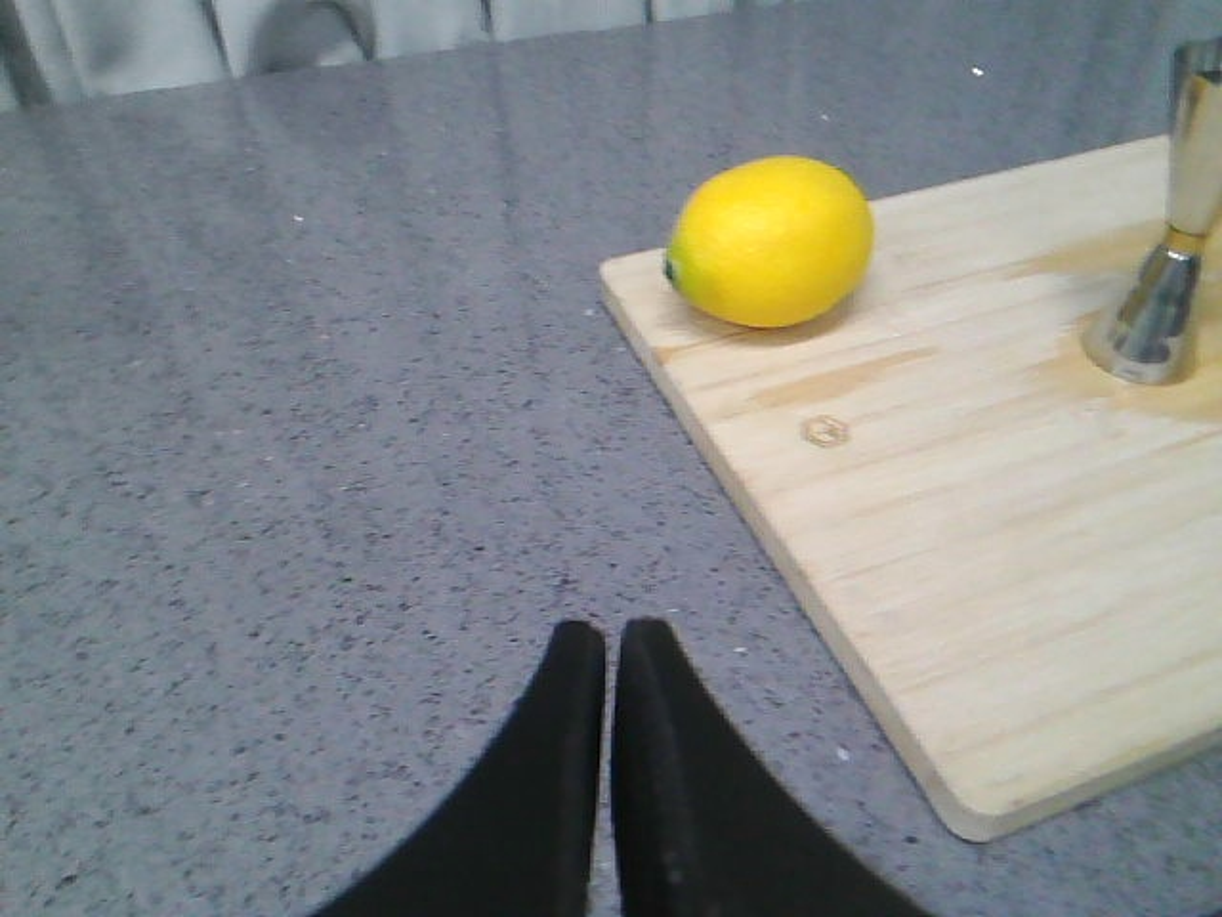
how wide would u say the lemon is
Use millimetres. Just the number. 77
